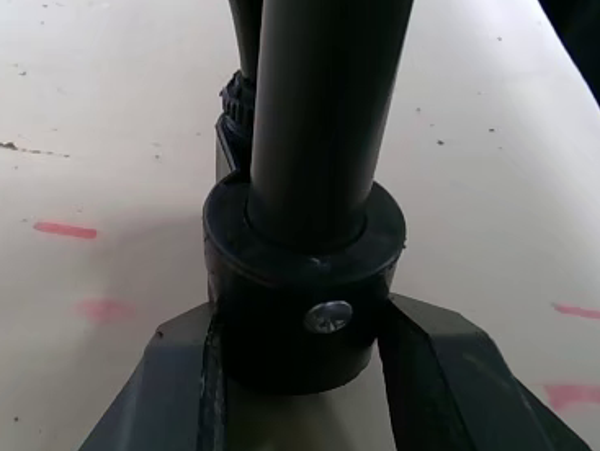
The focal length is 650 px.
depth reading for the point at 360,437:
99 millimeters
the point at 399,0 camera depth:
65 millimeters
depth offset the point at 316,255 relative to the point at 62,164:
-45 millimeters
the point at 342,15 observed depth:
64 millimeters
